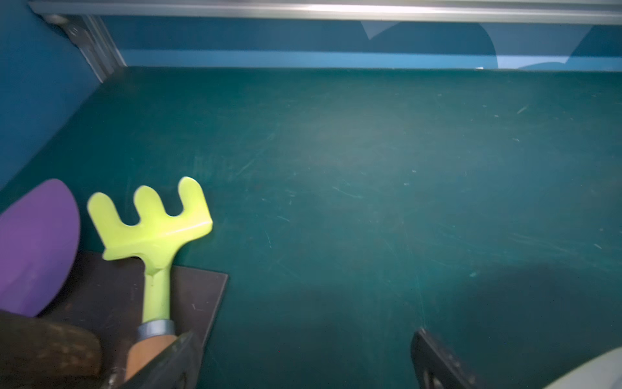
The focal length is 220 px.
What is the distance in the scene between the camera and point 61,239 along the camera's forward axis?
16.4 centimetres

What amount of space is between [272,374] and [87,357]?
4.00 inches

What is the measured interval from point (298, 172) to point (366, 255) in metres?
0.10

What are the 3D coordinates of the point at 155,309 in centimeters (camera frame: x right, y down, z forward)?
(-9.3, 6.0, 13.2)

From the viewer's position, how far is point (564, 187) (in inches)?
8.43

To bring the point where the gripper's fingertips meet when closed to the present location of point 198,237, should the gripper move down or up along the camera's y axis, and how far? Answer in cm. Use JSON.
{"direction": "up", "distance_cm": 2.6}

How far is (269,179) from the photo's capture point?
209 mm

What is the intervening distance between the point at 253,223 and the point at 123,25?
36.5cm

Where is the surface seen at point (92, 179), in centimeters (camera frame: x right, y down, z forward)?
(-20.8, -2.2, 20.9)

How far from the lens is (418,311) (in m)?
0.15

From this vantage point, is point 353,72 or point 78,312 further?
point 353,72

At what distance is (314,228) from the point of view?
0.18 meters

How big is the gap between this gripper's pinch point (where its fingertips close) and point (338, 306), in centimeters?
5.7

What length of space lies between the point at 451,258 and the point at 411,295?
0.155ft

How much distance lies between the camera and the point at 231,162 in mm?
221

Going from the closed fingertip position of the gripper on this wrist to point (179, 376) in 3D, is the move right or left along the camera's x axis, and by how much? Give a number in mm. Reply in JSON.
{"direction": "left", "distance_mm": 45}

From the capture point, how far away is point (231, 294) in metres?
0.15

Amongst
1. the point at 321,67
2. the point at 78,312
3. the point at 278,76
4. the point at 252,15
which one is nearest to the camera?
the point at 78,312

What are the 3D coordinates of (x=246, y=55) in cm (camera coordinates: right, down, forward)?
(-9.9, -22.0, 34.5)

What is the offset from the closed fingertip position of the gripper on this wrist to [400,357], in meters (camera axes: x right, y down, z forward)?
(0.055, 0.035, 0.034)

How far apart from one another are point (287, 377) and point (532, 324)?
16.3 cm

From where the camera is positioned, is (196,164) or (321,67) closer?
(196,164)

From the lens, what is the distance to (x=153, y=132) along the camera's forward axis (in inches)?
9.75

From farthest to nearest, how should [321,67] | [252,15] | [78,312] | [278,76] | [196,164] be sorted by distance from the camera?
[321,67] → [278,76] → [252,15] → [196,164] → [78,312]

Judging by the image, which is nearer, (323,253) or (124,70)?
(323,253)

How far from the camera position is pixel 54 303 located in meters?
0.14

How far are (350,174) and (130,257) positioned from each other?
19.3cm
